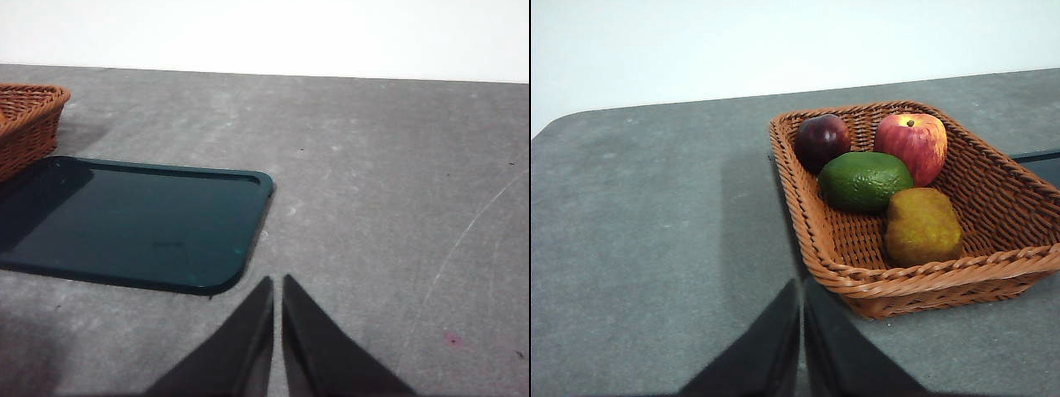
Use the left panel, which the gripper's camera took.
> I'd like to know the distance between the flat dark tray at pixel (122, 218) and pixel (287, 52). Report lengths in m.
0.455
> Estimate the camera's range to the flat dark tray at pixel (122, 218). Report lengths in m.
0.352
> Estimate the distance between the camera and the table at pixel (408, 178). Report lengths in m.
0.393
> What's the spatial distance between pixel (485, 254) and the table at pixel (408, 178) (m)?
0.117
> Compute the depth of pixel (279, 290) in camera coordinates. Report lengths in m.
0.276
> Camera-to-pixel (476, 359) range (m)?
0.225
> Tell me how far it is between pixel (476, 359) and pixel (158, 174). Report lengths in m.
0.322
